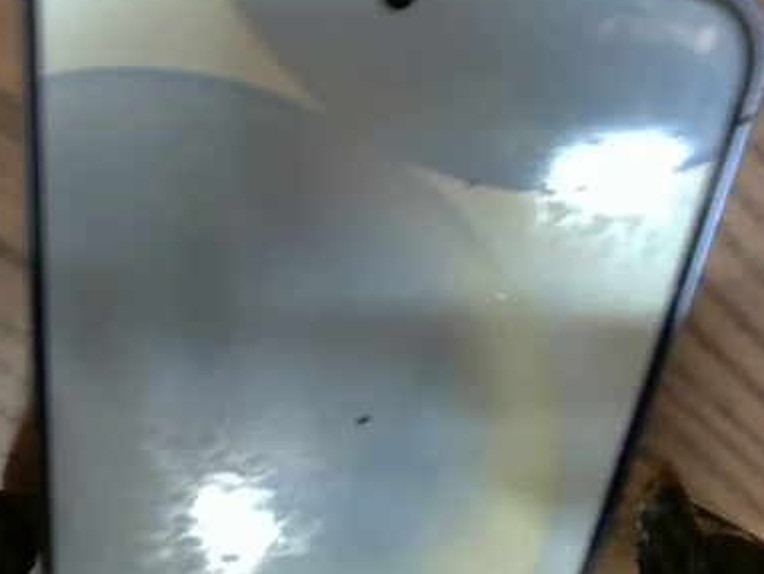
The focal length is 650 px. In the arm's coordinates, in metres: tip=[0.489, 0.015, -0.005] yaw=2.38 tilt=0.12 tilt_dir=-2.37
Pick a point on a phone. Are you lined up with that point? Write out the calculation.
Phone: at (389, 141)
Going straight down, the gripper lands at: (337, 529)
Error right in the picture: about 0.006 m
Error up in the picture: about 0.056 m
Picture right, in the arm's axes = (cos(yaw), sin(yaw)) = (cos(2.38), sin(2.38)) = (-0.724, 0.690)
Picture up, in the arm's axes = (-sin(yaw), cos(yaw)) = (-0.690, -0.724)
Move = error right * picture right + error up * picture up = 0.006 * (-0.724, 0.690) + 0.056 * (-0.690, -0.724) = (-0.043, -0.036) m
Target = tip + move = (0.489, 0.015) + (-0.043, -0.036) = (0.446, -0.021) m
Length of the move = sqrt((-0.043)^2 + (-0.036)^2) = 0.056 m
Lined up (within 0.02 m)? 0.056 >= 0.02, so no
